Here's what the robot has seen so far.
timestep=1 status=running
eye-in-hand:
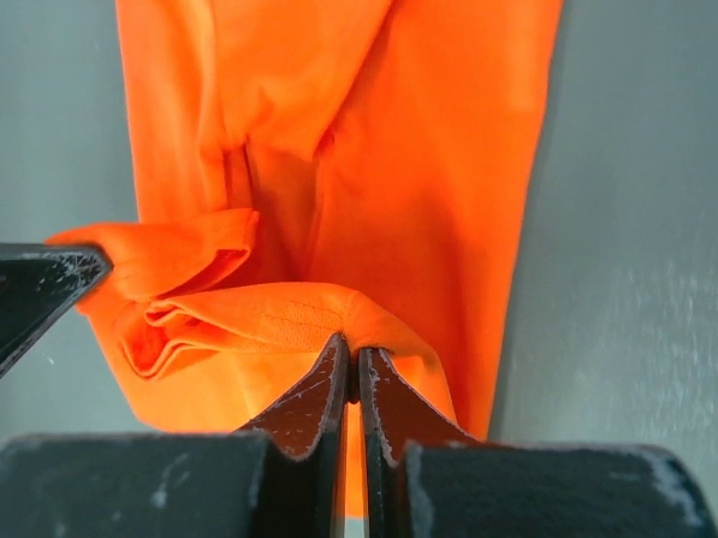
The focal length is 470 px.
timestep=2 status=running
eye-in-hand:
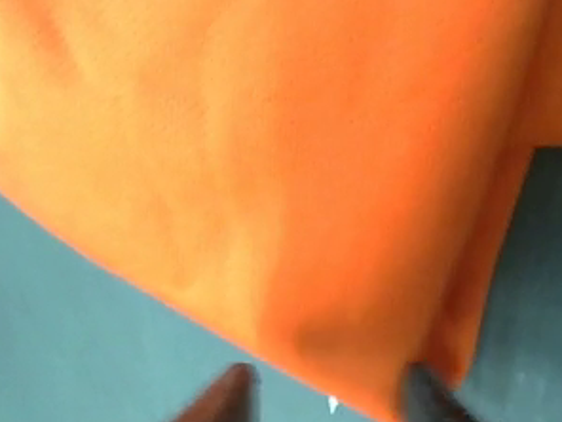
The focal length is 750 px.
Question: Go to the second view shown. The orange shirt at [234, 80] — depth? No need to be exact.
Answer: approx. 13 centimetres

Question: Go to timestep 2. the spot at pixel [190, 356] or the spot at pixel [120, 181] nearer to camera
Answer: the spot at pixel [120, 181]

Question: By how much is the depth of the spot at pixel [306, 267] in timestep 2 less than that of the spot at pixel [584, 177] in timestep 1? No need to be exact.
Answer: 5 centimetres

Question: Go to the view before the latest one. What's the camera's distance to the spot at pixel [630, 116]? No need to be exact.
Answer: approx. 18 centimetres

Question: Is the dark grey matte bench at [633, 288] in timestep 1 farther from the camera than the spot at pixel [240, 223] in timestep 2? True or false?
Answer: true

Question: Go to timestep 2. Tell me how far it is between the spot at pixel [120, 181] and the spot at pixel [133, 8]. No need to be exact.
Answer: approx. 4 centimetres

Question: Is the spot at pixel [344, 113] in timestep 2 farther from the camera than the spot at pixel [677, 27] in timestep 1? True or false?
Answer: false

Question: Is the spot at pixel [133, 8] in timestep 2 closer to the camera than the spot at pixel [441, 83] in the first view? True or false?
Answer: true

